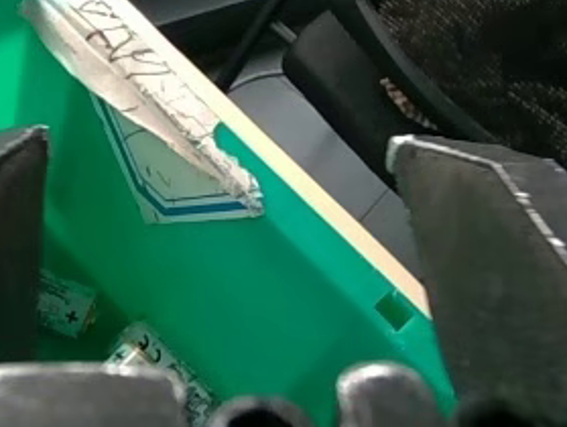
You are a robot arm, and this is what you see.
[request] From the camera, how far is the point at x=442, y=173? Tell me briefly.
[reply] 9.4 centimetres, roughly.
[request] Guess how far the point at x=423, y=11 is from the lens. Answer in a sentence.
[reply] Its depth is about 85.4 centimetres.
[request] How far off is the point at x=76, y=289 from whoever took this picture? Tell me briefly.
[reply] Approximately 24.9 centimetres.
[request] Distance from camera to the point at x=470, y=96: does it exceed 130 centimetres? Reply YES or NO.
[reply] NO
